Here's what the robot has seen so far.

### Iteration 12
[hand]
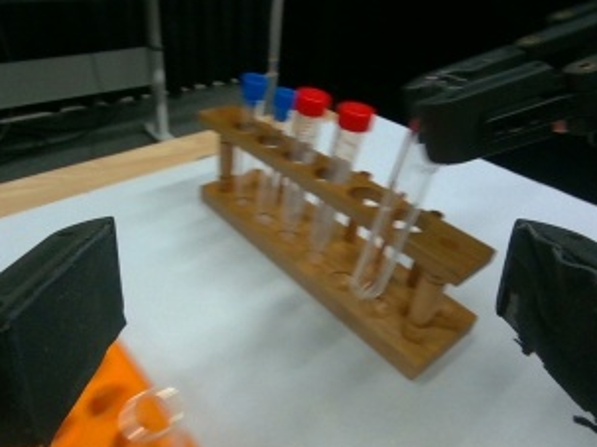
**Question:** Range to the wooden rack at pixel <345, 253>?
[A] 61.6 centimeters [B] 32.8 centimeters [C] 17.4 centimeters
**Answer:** B

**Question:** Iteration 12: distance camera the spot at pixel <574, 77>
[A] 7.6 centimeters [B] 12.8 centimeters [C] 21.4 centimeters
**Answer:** B


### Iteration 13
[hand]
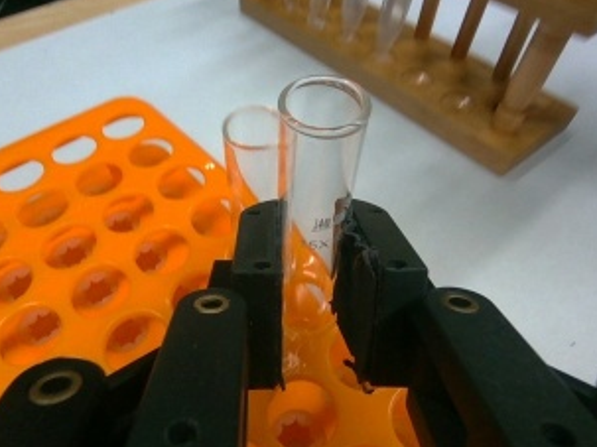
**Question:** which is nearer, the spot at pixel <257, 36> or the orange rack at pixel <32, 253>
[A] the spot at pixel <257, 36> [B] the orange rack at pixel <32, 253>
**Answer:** B

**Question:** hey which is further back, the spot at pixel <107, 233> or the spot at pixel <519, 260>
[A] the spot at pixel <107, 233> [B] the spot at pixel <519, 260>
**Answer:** B

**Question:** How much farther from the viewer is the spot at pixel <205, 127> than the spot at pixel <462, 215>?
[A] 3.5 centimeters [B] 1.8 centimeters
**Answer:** A

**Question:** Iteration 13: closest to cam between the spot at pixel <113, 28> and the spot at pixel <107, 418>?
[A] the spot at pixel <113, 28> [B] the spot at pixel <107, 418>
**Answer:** B

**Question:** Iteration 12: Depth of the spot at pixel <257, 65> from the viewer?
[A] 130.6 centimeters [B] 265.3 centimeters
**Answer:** B

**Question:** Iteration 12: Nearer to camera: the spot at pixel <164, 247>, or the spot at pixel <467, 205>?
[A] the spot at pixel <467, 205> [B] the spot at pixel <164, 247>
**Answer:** B

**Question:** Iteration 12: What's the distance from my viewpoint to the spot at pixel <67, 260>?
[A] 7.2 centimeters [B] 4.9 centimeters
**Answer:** A

